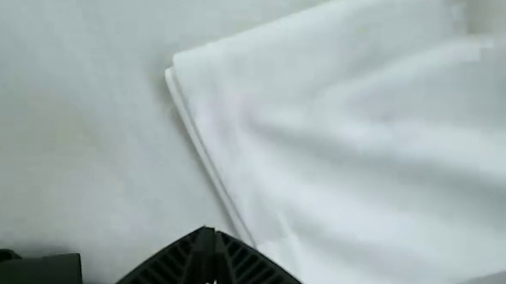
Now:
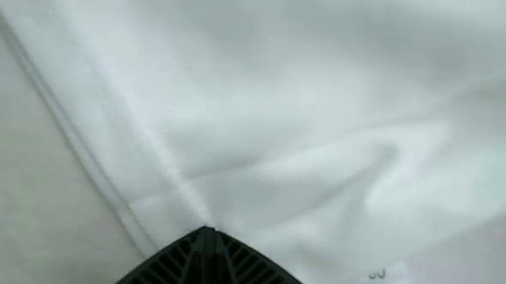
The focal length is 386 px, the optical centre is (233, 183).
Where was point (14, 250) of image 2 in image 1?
hidden
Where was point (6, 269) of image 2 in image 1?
out of view
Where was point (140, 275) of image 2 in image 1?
on the gripper
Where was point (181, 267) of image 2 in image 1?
on the gripper
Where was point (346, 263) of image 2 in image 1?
out of view
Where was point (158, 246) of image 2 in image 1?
hidden
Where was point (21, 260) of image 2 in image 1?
out of view
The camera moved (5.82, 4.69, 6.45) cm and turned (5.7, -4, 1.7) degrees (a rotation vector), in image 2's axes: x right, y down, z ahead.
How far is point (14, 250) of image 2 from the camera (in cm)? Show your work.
Match in image 1: hidden, so can't triangulate
Depth by eye ~ 13.0 cm
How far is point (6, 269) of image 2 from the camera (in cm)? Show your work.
Match in image 1: out of view, so can't triangulate
Depth by eye ~ 13.2 cm
